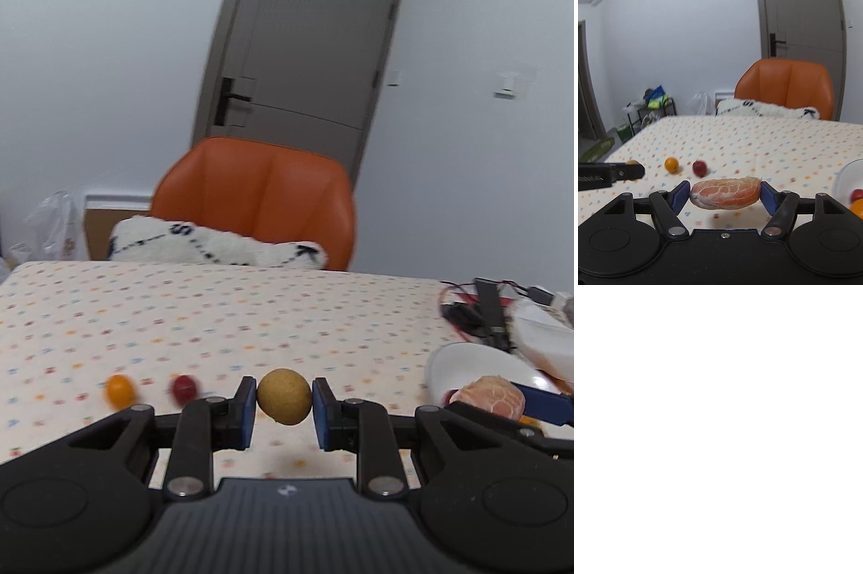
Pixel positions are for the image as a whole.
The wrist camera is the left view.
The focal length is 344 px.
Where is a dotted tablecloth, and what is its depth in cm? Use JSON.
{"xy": [198, 319], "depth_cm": 35.3}
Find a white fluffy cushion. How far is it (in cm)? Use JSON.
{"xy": [217, 244], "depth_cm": 70.5}
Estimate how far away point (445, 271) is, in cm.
119.4
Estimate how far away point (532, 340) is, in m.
0.410
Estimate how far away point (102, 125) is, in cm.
122.8
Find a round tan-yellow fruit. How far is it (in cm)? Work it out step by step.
Pixel: (284, 395)
Edge pixels: (269, 417), (300, 375)
Size in pixels = sqrt((300 - 269)**2 + (417 - 375)**2) = 52 px
Actual size ~ 2.4 cm
Depth = focal length * actual size / size in pixels = 344 * 2.4 / 52 = 15.9 cm
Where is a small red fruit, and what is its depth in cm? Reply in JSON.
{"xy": [184, 386], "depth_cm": 24.2}
